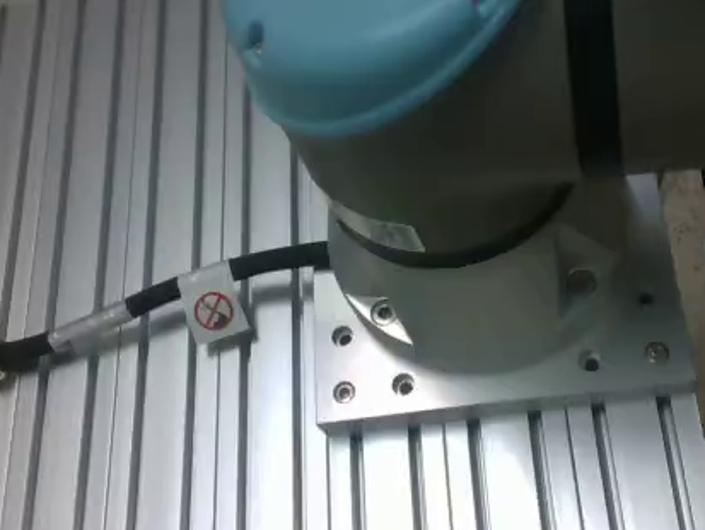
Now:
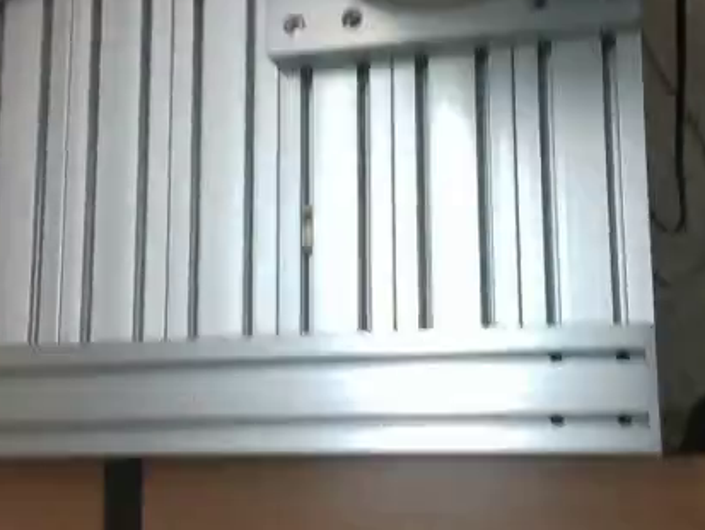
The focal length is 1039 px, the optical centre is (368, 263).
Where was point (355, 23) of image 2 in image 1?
[407, 389]
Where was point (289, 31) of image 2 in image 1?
[339, 399]
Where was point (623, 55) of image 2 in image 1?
[681, 415]
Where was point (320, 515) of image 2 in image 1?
out of view
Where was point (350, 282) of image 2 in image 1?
out of view
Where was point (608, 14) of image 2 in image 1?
[663, 377]
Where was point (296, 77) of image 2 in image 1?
[345, 443]
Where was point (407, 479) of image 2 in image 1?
out of view
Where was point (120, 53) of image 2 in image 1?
[163, 422]
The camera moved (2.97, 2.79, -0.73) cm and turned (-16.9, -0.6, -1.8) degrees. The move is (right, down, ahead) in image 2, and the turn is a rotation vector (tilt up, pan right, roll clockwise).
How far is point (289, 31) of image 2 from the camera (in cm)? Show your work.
Same point in image 1: (339, 399)
Lens distortion: small
Without the rotation = (339, 399) rotated by (16.9, 0.6, 1.8) degrees = (350, 89)
Parallax in x = 350 − 289 = 61 px
Pixels from centre = 350 − 368 = -18 px
Depth = (focal length × move right − pixels from centre × move ahead) ÷ parallax = (1039 × 2.97 − (-18) × (-0.73)) ÷ 61 = (3085.83 − 13.14) ÷ 61 = 3072.69 ÷ 61 = 50.4 cm
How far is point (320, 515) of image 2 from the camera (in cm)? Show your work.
Same point in image 1: out of view, so can't triangulate
Depth ≈ 54.1 cm
